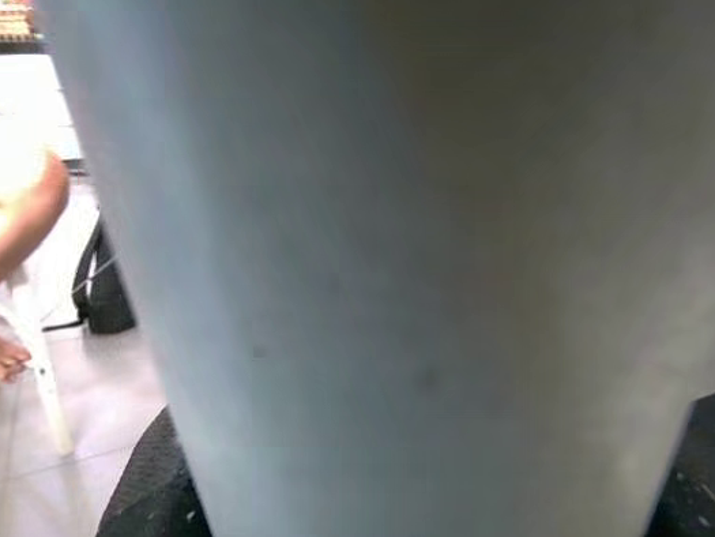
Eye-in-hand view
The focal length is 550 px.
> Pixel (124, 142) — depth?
I'd say 0.050 m.
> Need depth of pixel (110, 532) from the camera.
Close to 0.062 m.
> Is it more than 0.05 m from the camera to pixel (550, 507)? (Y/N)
Y
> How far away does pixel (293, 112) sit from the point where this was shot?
0.044 m or so.
